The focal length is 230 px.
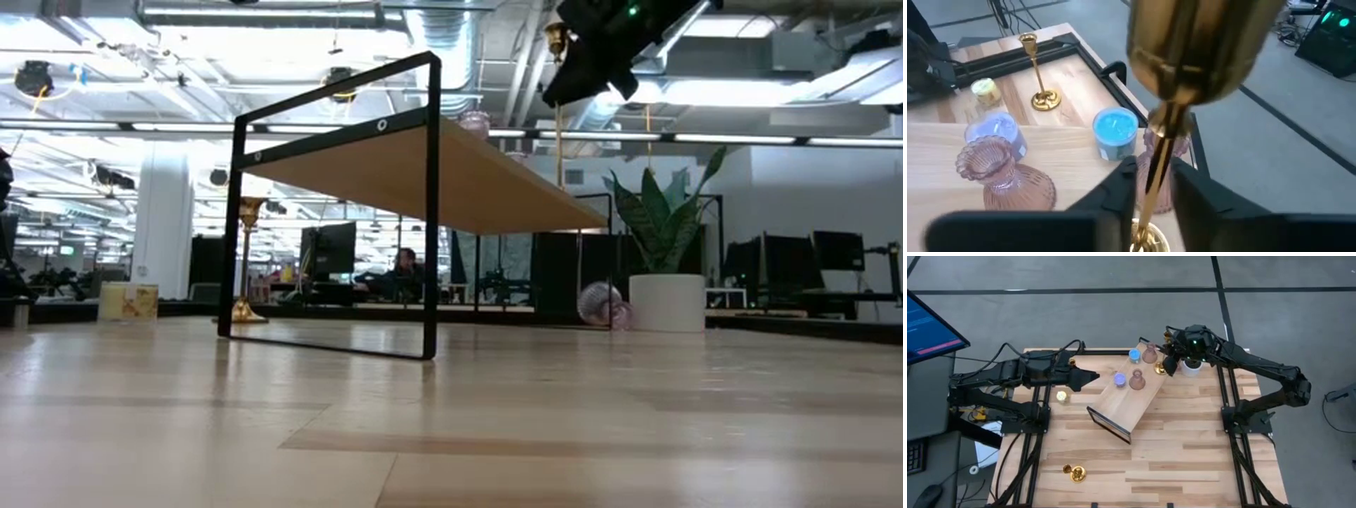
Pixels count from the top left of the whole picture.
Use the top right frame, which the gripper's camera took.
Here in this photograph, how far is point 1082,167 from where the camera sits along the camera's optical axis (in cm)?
26.5

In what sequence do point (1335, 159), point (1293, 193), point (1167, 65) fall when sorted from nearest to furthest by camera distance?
1. point (1167, 65)
2. point (1293, 193)
3. point (1335, 159)

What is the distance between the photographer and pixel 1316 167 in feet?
4.659

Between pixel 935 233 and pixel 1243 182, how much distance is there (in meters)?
1.501

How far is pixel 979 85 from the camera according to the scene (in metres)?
0.492

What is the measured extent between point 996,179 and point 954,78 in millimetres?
491

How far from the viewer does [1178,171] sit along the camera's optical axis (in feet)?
0.286

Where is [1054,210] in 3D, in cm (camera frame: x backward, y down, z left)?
(-23.7, 8.7, 8.2)

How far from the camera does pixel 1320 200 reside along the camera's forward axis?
4.210ft

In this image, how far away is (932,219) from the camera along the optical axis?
222 mm

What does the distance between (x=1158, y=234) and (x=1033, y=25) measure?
2665mm

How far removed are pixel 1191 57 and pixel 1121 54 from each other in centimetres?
217.1

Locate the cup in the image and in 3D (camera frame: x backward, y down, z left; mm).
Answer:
[1195, 42], at (-61, -23, -17)

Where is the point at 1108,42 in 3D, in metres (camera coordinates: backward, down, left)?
(-2.250, -0.852, 0.234)

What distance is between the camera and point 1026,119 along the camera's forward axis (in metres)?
0.493

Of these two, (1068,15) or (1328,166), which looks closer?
(1328,166)

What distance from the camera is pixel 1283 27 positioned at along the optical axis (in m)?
2.561

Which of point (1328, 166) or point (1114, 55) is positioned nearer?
point (1328, 166)
